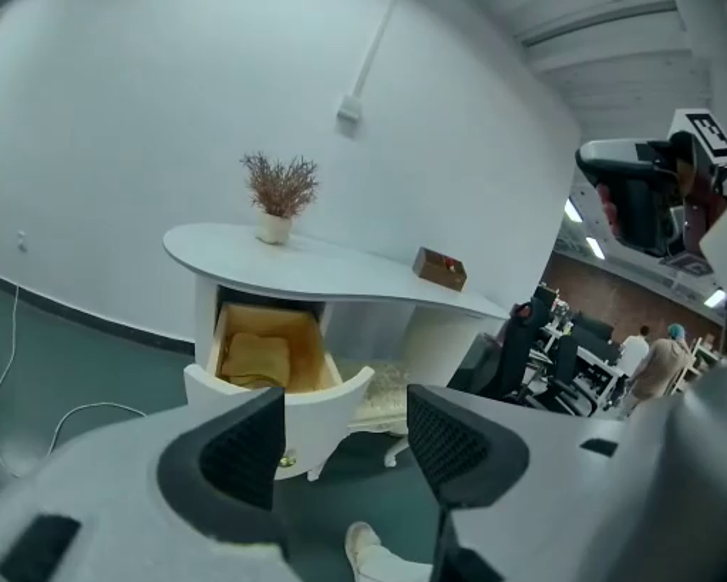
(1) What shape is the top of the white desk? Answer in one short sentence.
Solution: The desktop is long with rounded, curving edges.
(2) Which one is closer to the lens, the drawer near (269, 355) or the point at (451, 192), in this image?
Solution: the drawer near (269, 355)
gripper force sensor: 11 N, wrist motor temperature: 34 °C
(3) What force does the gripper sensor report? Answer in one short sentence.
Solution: The gripper force sensor reads 11 N.
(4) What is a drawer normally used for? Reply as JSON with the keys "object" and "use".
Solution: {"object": "drawer", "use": "storing things"}
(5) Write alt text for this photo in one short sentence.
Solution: A robot gripper faces a white desk with an open drawer, a potted dried plant and a small brown box on top.
